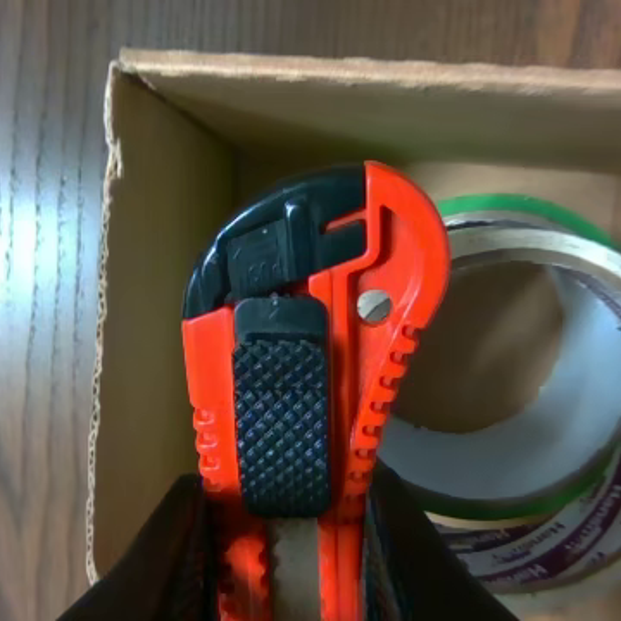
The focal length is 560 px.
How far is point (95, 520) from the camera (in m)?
0.12
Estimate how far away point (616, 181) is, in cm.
18.6
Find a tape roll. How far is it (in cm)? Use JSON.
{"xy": [551, 561], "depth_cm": 14.2}
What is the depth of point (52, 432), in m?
0.22
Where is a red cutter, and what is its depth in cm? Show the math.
Position in the image: (340, 235)
Endpoints: (186, 362), (387, 412)
Size in the image = √((387 - 186)² + (412 - 362)²) = 207 px
Real size ≈ 3.1 cm
Depth = focal length × real size / size in the image = 560 × 3.1 / 207 = 8.4 cm
